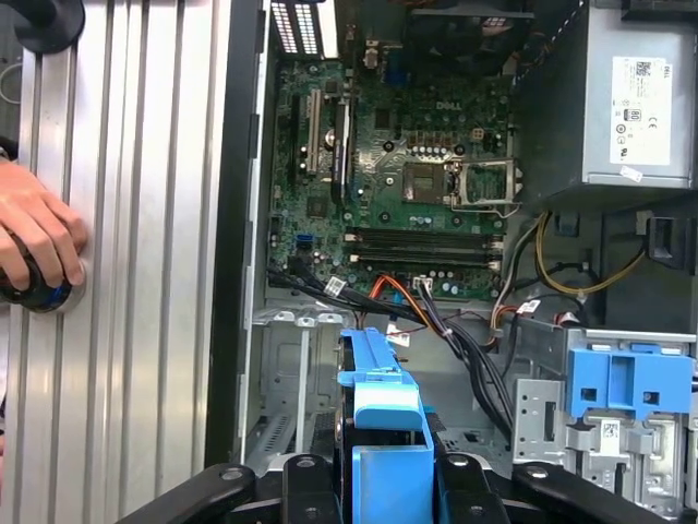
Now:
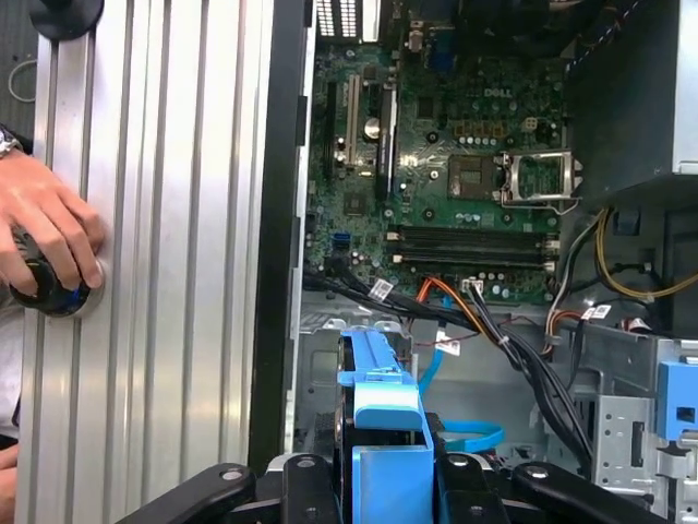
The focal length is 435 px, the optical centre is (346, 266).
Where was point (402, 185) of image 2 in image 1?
[360, 190]
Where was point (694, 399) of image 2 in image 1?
[597, 380]
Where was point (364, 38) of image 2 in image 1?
[326, 55]
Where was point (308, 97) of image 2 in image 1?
[260, 115]
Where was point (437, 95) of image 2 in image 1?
[393, 107]
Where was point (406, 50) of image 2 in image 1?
[362, 67]
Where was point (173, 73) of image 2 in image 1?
[150, 86]
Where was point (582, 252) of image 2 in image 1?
[526, 252]
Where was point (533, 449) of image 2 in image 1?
[482, 433]
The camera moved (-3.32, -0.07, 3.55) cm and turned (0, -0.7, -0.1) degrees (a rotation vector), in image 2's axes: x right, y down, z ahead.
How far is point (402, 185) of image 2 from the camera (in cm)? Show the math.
Match in image 1: (360, 190)
Lens distortion: small
Corrected for the turn = (360, 190) rotated by (0, 0.7, 0.1) degrees = (365, 190)
Parallax in x = 365 - 402 = -37 px
Pixels from centre = 365 - 346 = 19 px
Depth = (focal length × move right - pixels from centre × move ahead) / parallax = (435 × (-3.32) - 19 × 3.55) / (-37) = (-1444.2 - 67.45) / (-37) = -1511.65 / (-37) = 40.9 cm
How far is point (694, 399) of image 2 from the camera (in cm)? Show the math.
Match in image 1: (597, 380)
Lens distortion: small
Corrected for the turn = (597, 380) rotated by (0, 0.7, 0.1) degrees = (604, 381)
Parallax in x = 604 - 694 = -90 px
Pixels from centre = 604 - 346 = 258 px
Depth = (focal length × move right - pixels from centre × move ahead) / parallax = (435 × (-3.32) - 258 × 3.55) / (-90) = (-1444.2 - 915.9) / (-90) = -2360.1 / (-90) = 26.2 cm
